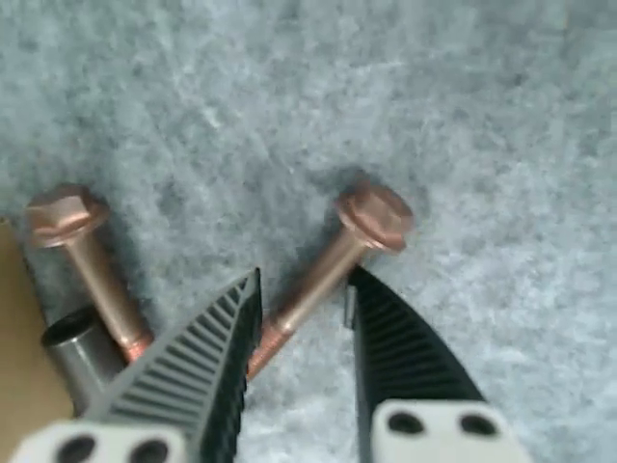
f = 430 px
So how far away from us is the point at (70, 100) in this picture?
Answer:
11.9 cm
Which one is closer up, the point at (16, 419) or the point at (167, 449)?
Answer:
the point at (167, 449)
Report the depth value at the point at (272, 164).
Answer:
12.1 cm
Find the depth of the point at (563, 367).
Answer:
13.8 cm
